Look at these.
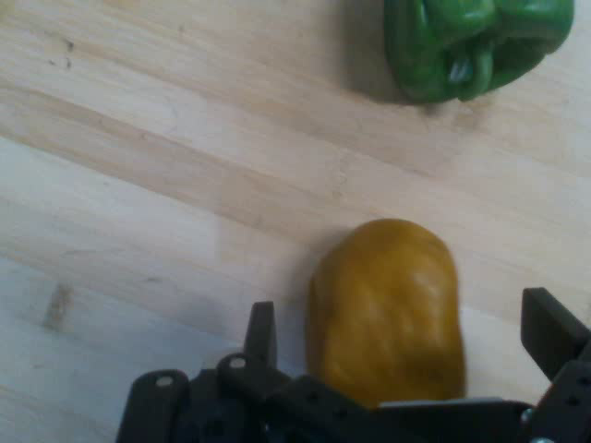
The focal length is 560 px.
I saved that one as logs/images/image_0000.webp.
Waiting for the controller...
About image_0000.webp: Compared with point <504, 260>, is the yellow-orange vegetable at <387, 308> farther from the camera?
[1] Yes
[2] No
2
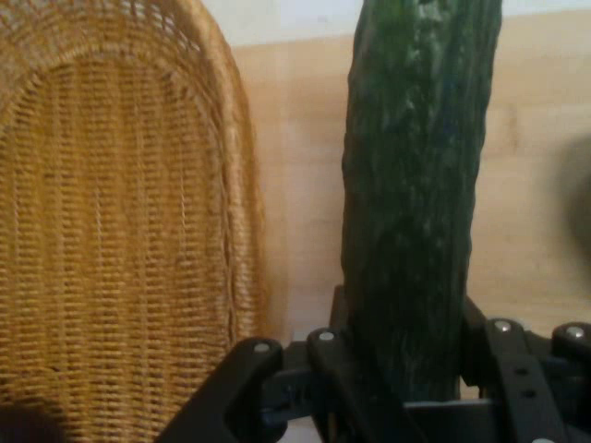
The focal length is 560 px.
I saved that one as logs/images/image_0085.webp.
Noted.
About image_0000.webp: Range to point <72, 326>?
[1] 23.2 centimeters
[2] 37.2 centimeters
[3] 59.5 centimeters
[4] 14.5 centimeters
1
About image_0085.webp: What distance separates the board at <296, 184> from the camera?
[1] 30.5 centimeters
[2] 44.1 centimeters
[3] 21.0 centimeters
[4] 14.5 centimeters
1
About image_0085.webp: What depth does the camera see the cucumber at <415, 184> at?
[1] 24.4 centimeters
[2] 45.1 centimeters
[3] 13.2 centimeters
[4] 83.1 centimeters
3
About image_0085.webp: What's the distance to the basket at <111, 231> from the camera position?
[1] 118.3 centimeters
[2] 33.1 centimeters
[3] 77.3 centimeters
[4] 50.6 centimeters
2
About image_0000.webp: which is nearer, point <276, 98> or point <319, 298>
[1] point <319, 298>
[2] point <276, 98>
1
